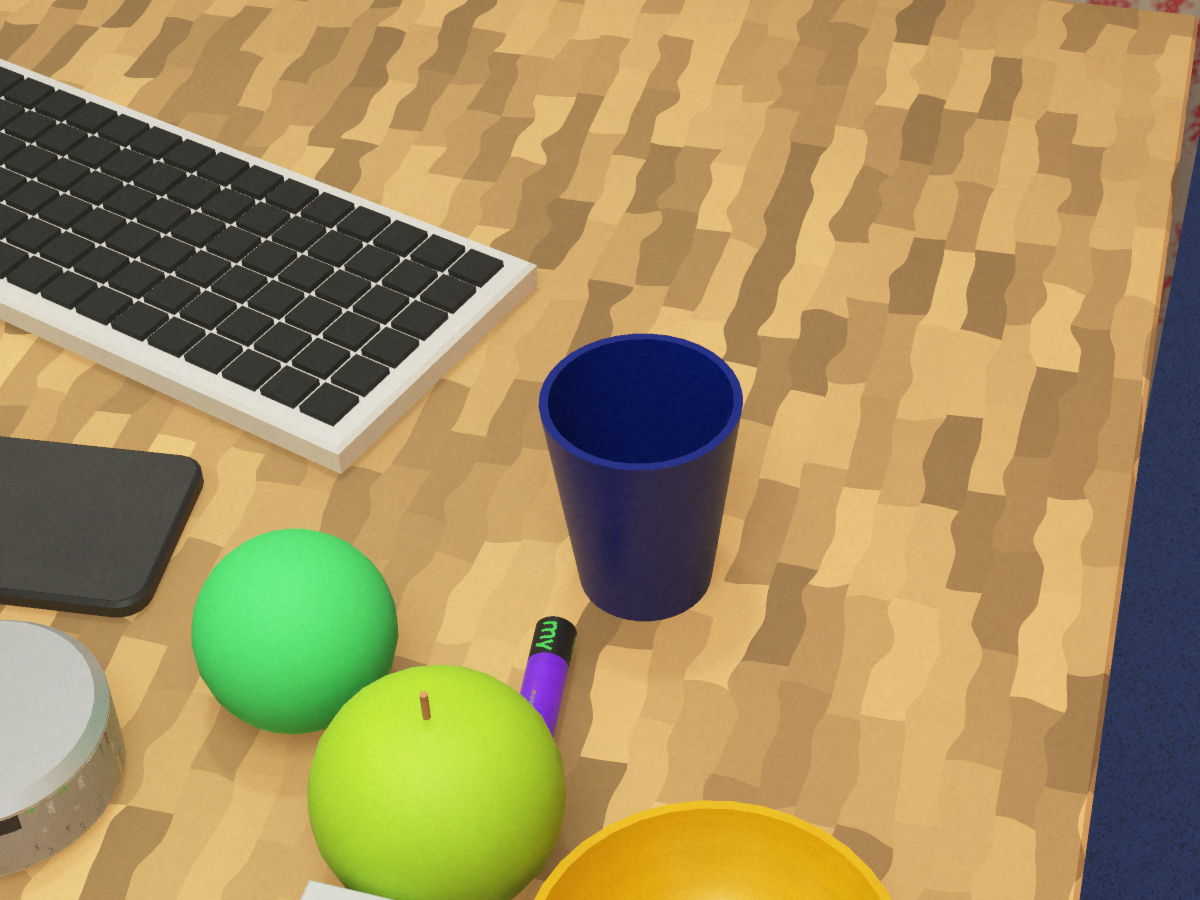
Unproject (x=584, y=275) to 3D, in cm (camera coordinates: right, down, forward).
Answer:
(-0.6, -7.2, 88.3)

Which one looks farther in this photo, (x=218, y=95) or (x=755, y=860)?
(x=218, y=95)

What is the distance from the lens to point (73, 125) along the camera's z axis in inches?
37.33

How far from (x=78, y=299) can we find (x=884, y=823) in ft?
1.28

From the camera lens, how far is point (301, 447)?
2.634 ft

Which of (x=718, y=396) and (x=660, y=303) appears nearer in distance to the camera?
(x=718, y=396)

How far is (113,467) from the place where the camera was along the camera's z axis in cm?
79.7

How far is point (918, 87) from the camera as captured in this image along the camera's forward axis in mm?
973

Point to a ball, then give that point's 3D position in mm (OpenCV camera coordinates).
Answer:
(293, 629), at (-95, 56, 667)

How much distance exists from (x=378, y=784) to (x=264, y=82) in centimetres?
47.4

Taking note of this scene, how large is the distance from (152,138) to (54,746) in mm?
353

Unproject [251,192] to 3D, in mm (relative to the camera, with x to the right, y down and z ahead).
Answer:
(-147, -108, 904)

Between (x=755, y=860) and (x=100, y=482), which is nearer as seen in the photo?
(x=755, y=860)

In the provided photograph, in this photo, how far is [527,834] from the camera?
622 mm

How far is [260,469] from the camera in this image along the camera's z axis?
0.81m

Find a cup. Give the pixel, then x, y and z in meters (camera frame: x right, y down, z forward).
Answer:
(649, 508), at (0.016, 0.019, 0.694)

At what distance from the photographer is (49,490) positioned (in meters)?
0.79

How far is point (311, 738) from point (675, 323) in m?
0.24

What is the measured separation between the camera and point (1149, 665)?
1818mm
